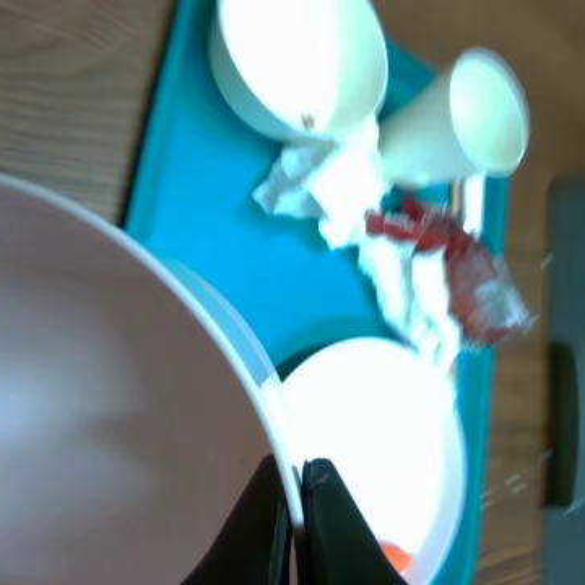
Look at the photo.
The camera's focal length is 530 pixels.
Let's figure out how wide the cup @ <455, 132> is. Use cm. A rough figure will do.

7 centimeters.

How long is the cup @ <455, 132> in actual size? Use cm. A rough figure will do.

10 centimeters.

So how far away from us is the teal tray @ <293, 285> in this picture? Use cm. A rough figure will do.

35 centimeters.

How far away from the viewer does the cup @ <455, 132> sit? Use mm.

324 millimeters.

